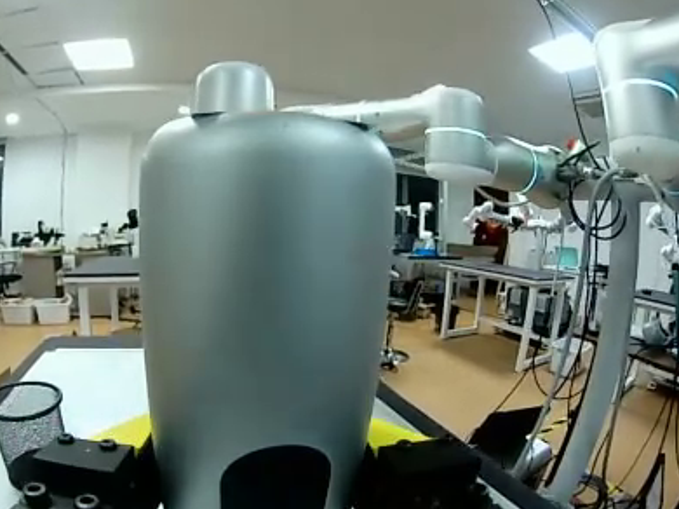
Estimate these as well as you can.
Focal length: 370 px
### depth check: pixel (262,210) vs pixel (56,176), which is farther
pixel (56,176)

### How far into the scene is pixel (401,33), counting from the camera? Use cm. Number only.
266

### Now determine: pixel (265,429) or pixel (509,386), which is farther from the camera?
pixel (509,386)

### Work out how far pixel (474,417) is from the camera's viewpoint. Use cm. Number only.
196

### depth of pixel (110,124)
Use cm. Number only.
420

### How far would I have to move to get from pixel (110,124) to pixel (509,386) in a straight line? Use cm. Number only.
553

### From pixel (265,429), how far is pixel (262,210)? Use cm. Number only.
4

